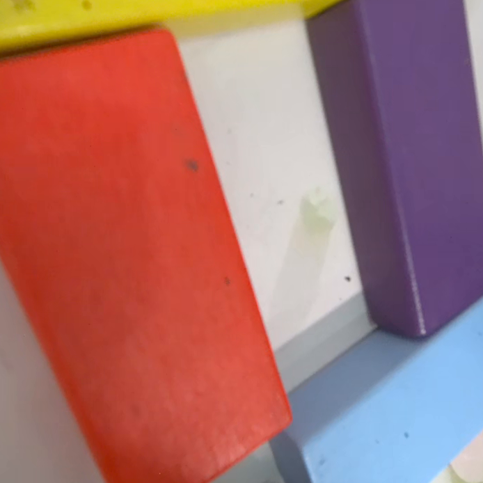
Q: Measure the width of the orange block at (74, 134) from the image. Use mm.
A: 28 mm
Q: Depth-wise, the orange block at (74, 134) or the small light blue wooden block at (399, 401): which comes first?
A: The orange block
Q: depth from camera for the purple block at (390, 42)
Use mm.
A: 82 mm
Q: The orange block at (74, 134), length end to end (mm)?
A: 58 mm
